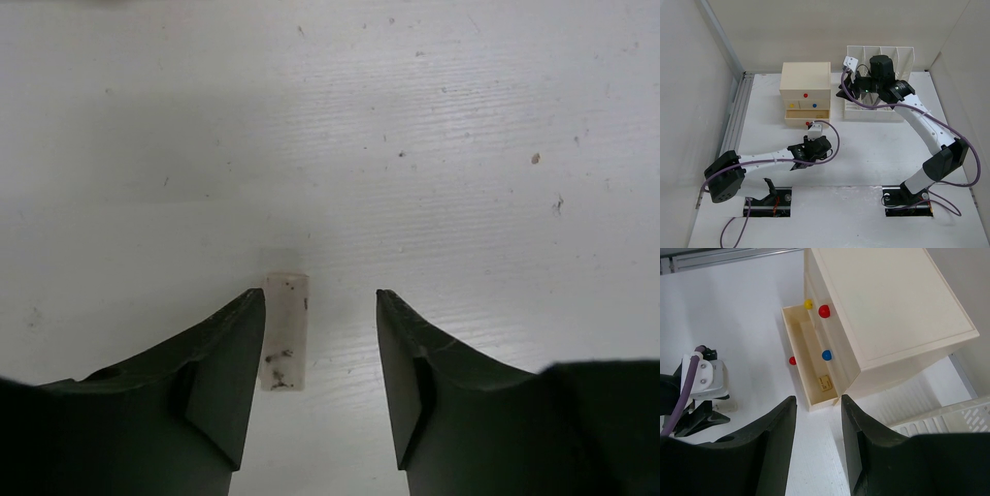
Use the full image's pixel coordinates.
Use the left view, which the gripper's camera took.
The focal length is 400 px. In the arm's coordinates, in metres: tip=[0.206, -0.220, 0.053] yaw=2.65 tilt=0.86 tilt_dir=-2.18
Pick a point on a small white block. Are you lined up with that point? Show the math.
Small white block: at (286, 330)
Where the gripper would land if lowered straight down: (310, 285)
Offset right in the picture ≈ -0.011 m
Offset up in the picture ≈ -0.021 m
Picture right, in the arm's axes = (cos(yaw), sin(yaw)) = (cos(2.65), sin(2.65)) = (-0.882, 0.472)
Picture up, in the arm's axes = (-sin(yaw), cos(yaw)) = (-0.472, -0.882)
Move = offset right * picture right + offset up * picture up = -0.011 * (-0.882, 0.472) + (-0.021) * (-0.472, -0.882) = (0.020, 0.013) m
Target = tip + move = (0.206, -0.220) + (0.020, 0.013) = (0.226, -0.207) m
Length of the move = sqrt(0.020^2 + 0.013^2) = 0.024 m
Lined up (within 0.02 m)? 0.024 >= 0.02, so no
